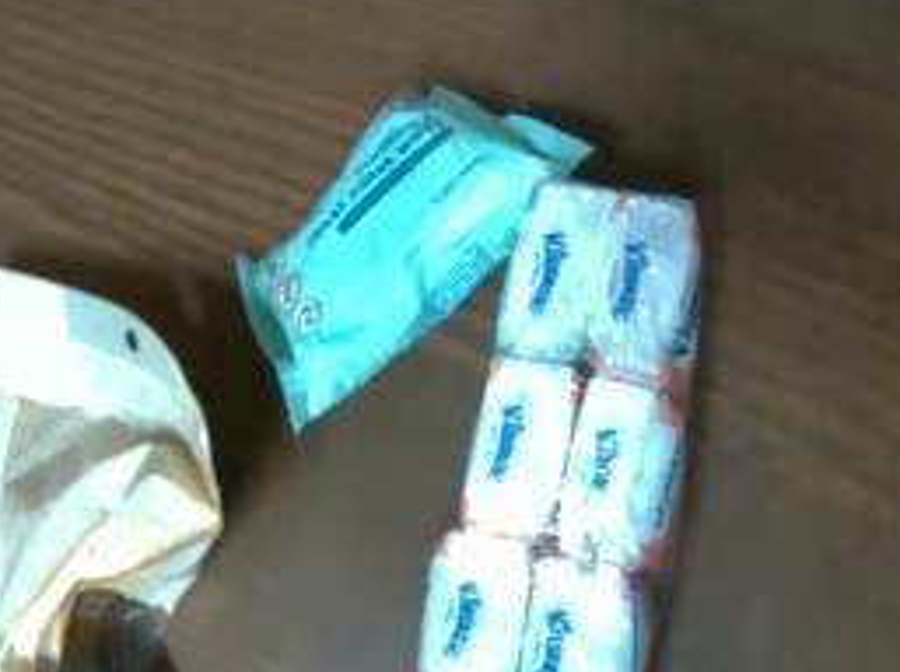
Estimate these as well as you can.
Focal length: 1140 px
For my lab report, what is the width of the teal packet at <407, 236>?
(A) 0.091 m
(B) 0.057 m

B

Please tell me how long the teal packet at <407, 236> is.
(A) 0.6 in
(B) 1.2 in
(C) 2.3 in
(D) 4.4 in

D

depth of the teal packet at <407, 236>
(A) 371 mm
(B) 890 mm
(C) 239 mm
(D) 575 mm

A

